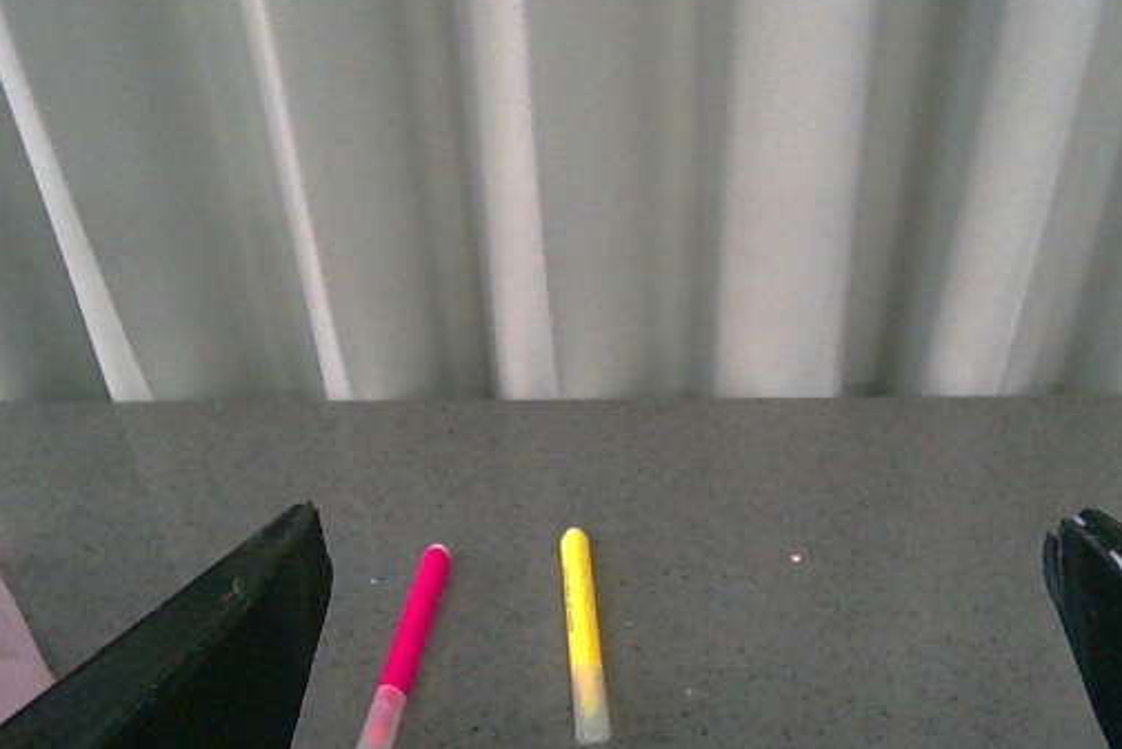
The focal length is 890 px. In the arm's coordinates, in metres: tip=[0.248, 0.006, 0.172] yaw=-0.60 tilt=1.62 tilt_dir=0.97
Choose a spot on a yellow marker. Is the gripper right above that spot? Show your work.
Yellow marker: at (585, 643)
Going straight down, the gripper lands: below the image
Gap right in the image ≈ -0.027 m
Gap up in the image ≈ 0.245 m
Image right, in the arm's axes = (cos(yaw), sin(yaw)) = (cos(-0.60), sin(-0.60)) = (0.825, -0.565)
Image up, in the arm's axes = (-sin(yaw), cos(yaw)) = (0.565, 0.825)
Move = gap right × image right + gap up × image up = -0.027 × (0.825, -0.565) + 0.245 × (0.565, 0.825) = (0.116, 0.217) m
Goal = tip + move = (0.248, 0.006) + (0.116, 0.217) = (0.364, 0.223) m
Distance to move = √(0.116² + 0.217²) = 0.246 m
Lined up (within 0.02 m)? 0.246 ≥ 0.02, so no
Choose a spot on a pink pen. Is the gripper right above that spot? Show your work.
Pink pen: at (396, 681)
Going straight down, the gripper lands: below the image
Gap right in the image ≈ -0.117 m
Gap up in the image ≈ 0.222 m
Image right, in the arm's axes = (cos(yaw), sin(yaw)) = (cos(-0.60), sin(-0.60)) = (0.825, -0.565)
Image up, in the arm's axes = (-sin(yaw), cos(yaw)) = (0.565, 0.825)
Move = gap right × image right + gap up × image up = -0.117 × (0.825, -0.565) + 0.222 × (0.565, 0.825) = (0.029, 0.249) m
Goal = tip + move = (0.248, 0.006) + (0.029, 0.249) = (0.277, 0.255) m
Distance to move = √(0.029² + 0.249²) = 0.251 m
Lined up (within 0.02 m)? 0.251 ≥ 0.02, so no
